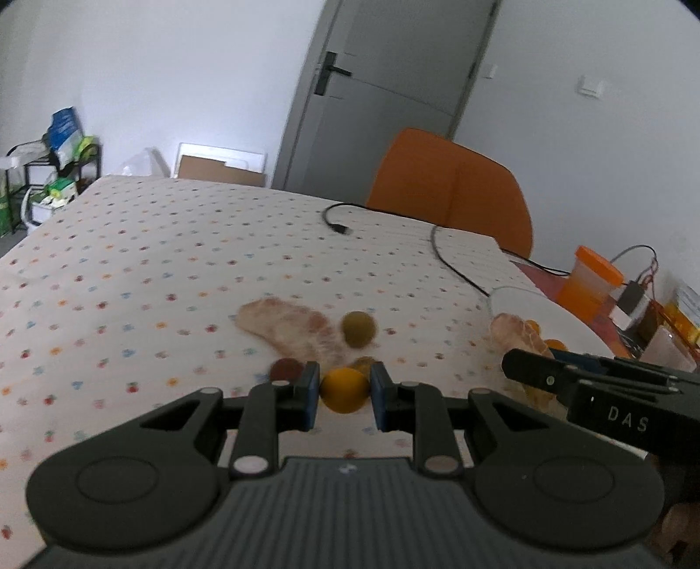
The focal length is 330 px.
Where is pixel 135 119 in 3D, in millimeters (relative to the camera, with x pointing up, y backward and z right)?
(873, -1214, -1069)

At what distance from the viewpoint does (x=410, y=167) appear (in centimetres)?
66.6

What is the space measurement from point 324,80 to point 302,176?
20.43 inches

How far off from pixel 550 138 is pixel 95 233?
1371 millimetres

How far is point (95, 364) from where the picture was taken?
151mm

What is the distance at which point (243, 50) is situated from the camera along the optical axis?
3.833ft

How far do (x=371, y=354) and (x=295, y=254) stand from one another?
142mm

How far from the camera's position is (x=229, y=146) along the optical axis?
1439 millimetres

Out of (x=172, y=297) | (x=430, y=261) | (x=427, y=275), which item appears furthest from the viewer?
(x=430, y=261)

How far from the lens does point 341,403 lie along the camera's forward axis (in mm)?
132

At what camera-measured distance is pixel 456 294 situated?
35.9 centimetres

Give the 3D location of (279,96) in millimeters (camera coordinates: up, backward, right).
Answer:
(952, -1349, -331)

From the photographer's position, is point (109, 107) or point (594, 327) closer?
point (594, 327)

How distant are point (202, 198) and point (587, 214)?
42.75 inches

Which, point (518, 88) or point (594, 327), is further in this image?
point (518, 88)

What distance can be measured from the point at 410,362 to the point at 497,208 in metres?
0.673

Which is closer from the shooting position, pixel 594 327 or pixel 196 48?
pixel 594 327

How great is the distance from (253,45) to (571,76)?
1.389 meters

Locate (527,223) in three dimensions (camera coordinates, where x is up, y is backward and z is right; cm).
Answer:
(17.9, -74.3, 46.9)

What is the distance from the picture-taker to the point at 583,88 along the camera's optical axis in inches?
29.99

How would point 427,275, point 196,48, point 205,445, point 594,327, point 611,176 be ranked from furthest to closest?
point 196,48, point 611,176, point 594,327, point 427,275, point 205,445

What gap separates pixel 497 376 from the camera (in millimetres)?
259

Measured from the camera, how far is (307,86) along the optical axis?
1328 millimetres
